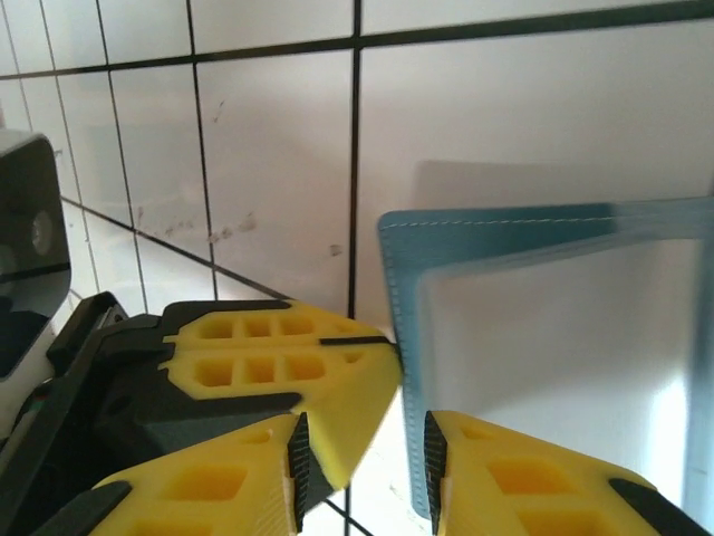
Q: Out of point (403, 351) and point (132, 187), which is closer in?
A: Point (403, 351).
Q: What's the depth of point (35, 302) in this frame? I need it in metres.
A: Approx. 0.099 m.
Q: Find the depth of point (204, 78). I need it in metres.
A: Approx. 0.197 m.
